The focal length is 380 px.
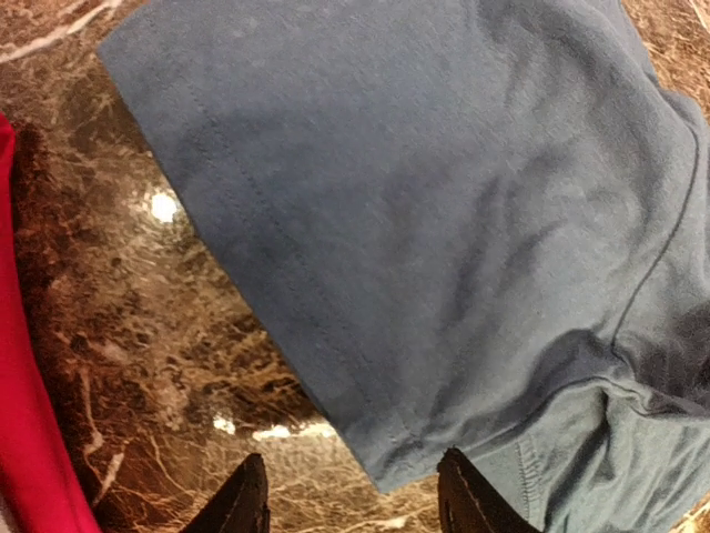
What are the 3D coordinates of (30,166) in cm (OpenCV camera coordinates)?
(-10.4, -3.4, 9.3)

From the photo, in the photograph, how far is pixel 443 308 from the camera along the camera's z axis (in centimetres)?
11.2

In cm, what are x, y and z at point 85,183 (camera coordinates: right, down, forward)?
(-8.0, -2.6, 9.7)

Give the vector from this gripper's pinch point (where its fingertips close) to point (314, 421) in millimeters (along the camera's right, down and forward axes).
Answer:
(-13, -4, 24)

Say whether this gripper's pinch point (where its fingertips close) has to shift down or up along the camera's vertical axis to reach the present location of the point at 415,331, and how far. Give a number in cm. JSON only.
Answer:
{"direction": "up", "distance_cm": 3.5}

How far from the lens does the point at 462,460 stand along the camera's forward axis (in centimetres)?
8.1

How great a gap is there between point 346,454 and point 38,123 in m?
0.15

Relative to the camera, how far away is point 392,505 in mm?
125

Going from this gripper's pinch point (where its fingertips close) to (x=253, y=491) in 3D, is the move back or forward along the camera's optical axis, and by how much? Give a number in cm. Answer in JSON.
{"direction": "back", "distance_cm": 1.8}

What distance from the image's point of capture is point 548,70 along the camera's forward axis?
0.305ft

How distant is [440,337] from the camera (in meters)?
0.11

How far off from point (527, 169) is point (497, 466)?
0.357 ft

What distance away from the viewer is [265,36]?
97 mm

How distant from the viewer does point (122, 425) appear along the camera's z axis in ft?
0.35

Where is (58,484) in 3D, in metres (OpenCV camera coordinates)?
(-0.088, 0.067, 0.080)

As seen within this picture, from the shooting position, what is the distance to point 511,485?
0.13m

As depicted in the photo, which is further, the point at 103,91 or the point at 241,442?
the point at 241,442

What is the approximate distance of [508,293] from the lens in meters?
0.11

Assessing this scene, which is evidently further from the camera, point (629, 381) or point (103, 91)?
point (629, 381)

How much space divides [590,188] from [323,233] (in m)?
0.08

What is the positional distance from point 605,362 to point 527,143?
0.08 meters

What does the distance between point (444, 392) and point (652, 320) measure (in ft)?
0.28

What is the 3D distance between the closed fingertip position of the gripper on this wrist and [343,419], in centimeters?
2.2

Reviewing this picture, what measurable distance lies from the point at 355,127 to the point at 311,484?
0.12 meters
